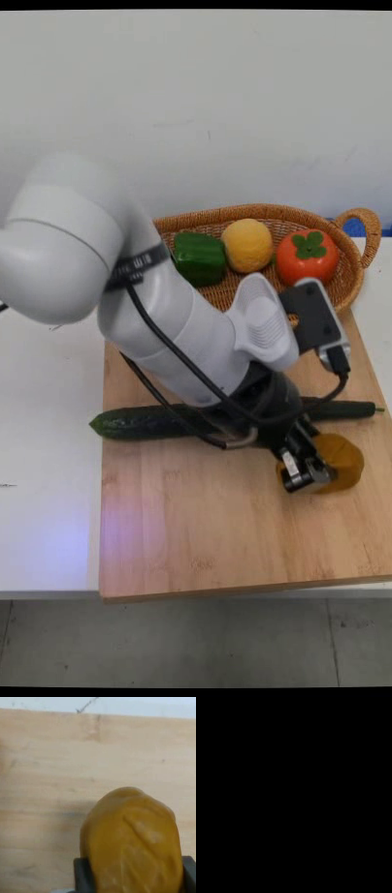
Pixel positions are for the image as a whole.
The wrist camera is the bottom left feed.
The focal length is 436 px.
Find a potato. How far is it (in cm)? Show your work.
Pixel: (136, 863)
Opposite edges: (93, 873), (181, 864)
Apparent span = √((181 - 93)² + (873 - 864)²) = 88 px
True span ≈ 3.7 cm
Depth = focal length × true span / apparent span = 436 × 3.7 / 88 = 18.3 cm
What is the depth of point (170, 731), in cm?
28.6
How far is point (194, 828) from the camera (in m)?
0.266
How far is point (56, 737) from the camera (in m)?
0.282
